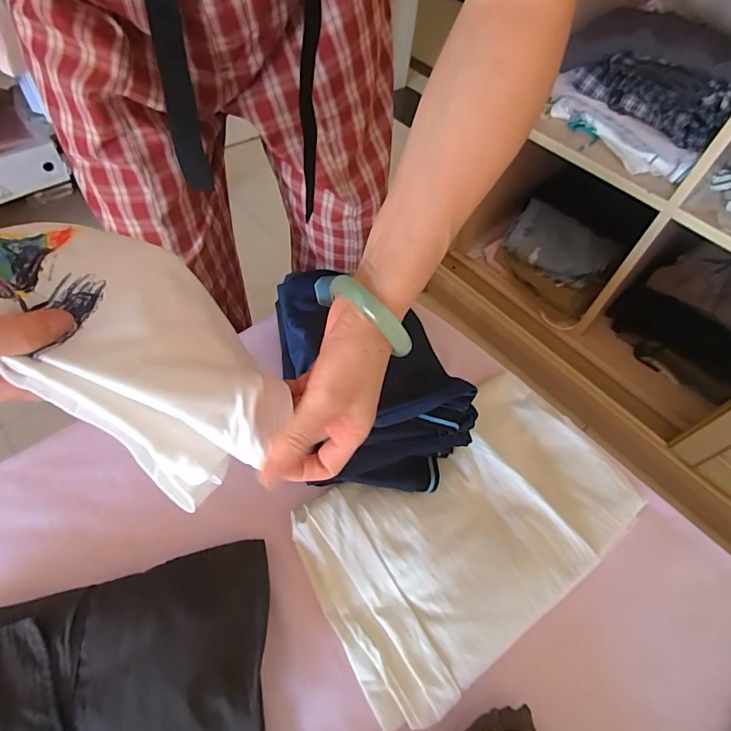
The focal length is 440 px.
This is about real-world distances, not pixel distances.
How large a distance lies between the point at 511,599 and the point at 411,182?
1.108 feet

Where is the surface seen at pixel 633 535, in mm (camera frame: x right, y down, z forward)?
(270, 169, 463)

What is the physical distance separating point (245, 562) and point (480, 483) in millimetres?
230

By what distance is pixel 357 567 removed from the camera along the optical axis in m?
0.386

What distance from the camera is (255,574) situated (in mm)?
366

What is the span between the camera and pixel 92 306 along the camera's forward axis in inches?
10.88

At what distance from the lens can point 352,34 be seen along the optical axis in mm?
440

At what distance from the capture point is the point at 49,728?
294 millimetres

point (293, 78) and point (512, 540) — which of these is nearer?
point (512, 540)

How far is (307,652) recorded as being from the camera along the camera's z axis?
1.213 feet

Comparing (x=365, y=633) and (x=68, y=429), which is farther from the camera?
(x=68, y=429)

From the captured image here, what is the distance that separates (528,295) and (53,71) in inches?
37.86

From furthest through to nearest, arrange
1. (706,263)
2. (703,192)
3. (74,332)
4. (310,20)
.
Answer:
(706,263) → (703,192) → (310,20) → (74,332)

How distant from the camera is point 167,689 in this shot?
311mm

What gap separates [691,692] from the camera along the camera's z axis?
38.8cm

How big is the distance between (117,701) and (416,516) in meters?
0.256

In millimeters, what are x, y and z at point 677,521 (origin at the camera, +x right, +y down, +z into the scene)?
(316, 157, 467)

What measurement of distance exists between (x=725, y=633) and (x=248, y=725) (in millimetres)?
413

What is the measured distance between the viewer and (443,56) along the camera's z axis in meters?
0.283

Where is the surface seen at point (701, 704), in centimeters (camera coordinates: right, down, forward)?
(27.3, 27.5, 38.1)

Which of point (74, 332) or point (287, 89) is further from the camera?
point (287, 89)

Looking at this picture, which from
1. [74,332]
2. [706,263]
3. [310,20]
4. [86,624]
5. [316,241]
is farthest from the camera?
[706,263]

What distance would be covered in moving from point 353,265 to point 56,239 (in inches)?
18.03
